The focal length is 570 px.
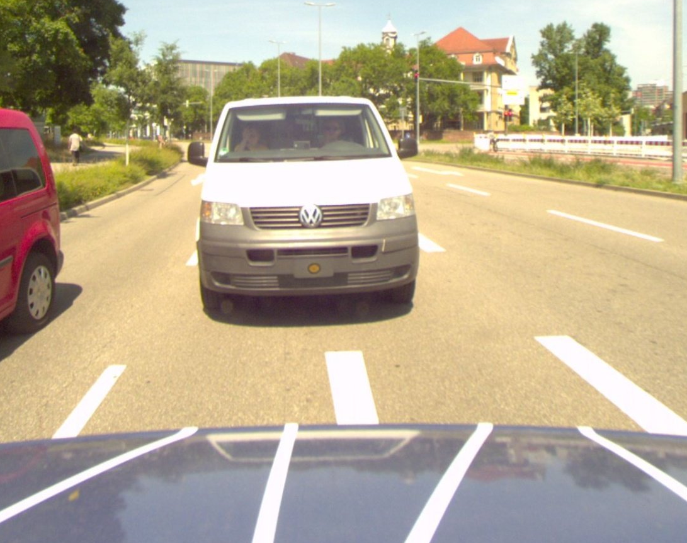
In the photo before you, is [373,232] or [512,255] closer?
[373,232]

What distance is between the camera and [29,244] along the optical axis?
4.36 m

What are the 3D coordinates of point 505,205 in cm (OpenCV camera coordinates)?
(338, -147, 1264)

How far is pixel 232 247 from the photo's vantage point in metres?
4.68

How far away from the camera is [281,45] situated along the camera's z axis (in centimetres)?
6367

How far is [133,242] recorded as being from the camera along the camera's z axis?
9.15 m

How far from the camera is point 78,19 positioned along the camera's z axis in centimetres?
2501

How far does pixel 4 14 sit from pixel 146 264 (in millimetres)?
4346

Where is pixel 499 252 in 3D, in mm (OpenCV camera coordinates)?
(2028, -307, 8068)

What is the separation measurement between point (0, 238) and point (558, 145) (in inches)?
1569

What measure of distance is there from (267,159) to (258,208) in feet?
6.11

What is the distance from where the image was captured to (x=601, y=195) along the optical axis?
14.2m

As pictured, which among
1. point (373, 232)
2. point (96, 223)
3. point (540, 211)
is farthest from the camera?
point (540, 211)

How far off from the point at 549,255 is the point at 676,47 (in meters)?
8.79

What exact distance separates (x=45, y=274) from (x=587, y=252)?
257 inches

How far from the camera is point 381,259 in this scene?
453 cm

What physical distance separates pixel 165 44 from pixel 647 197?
25834 mm

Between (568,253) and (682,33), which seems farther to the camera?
(682,33)

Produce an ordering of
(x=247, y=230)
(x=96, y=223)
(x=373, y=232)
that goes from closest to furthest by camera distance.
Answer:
(x=247, y=230), (x=373, y=232), (x=96, y=223)

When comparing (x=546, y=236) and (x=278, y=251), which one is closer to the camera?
(x=278, y=251)

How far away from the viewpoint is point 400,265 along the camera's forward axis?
461cm

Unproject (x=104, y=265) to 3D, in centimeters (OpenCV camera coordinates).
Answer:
(-317, -8, 745)

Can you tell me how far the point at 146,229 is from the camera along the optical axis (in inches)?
405
